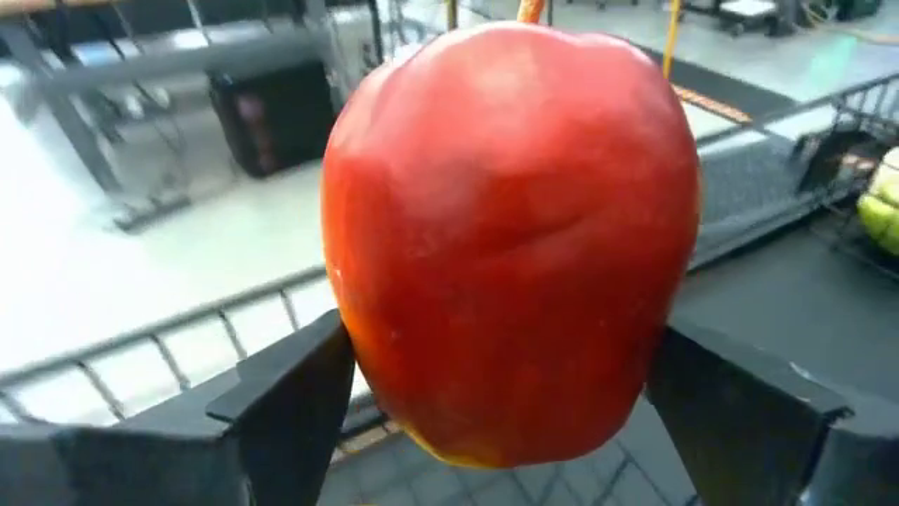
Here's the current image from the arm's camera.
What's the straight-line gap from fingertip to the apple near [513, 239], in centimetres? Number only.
4.9
